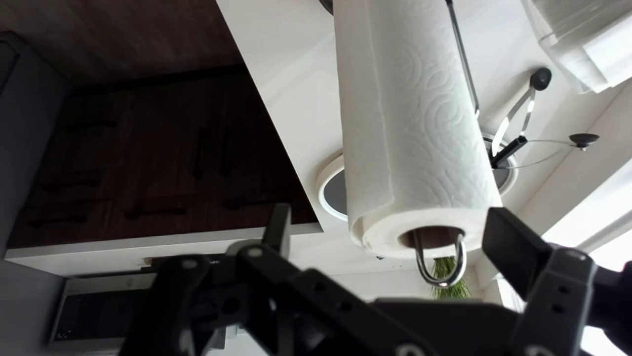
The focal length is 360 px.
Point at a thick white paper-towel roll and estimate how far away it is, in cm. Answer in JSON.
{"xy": [420, 113], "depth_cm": 22.4}
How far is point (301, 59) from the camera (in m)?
0.530
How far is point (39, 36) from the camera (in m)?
1.516
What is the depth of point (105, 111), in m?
1.695
